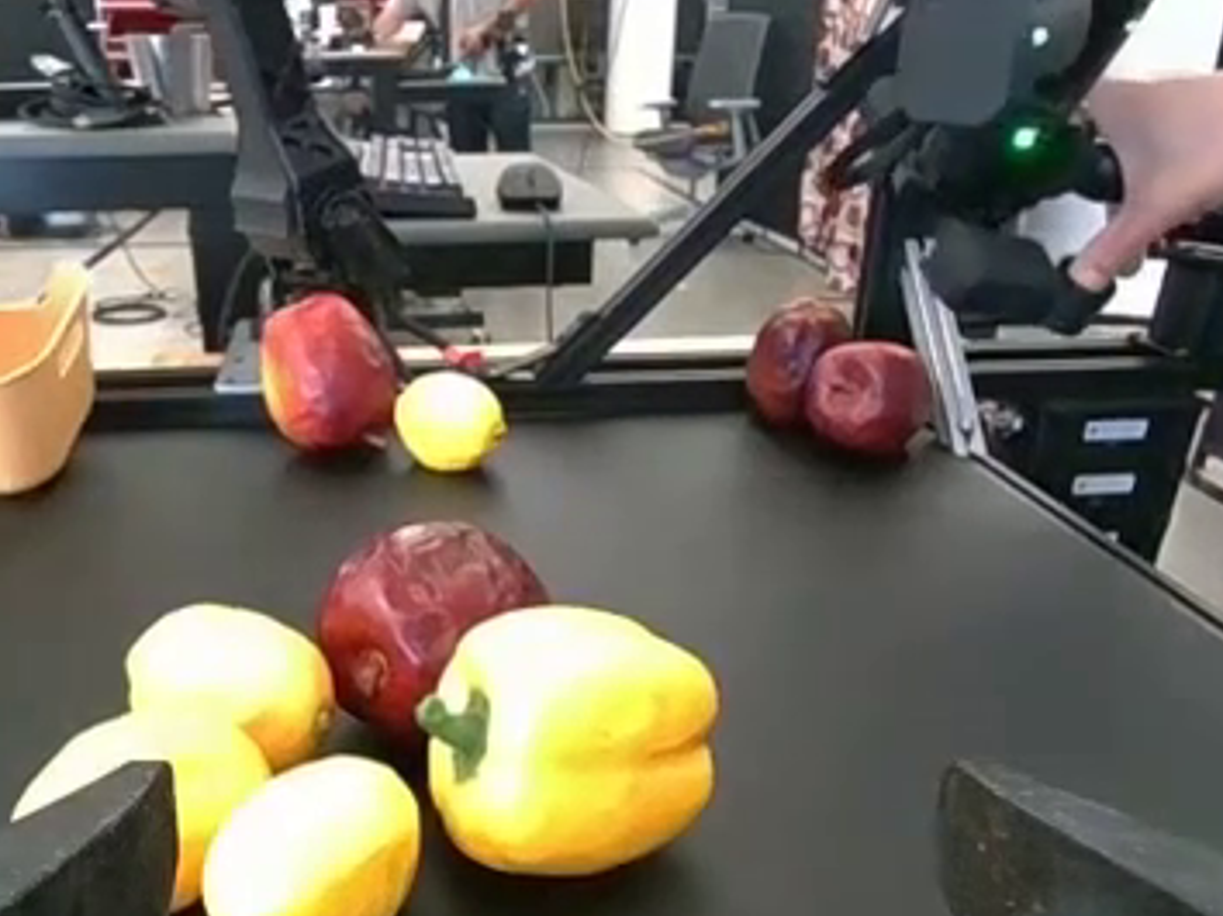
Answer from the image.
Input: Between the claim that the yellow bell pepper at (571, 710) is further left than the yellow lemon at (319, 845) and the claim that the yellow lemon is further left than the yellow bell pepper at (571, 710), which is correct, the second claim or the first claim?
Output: The second claim
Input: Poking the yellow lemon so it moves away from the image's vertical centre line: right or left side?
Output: Right
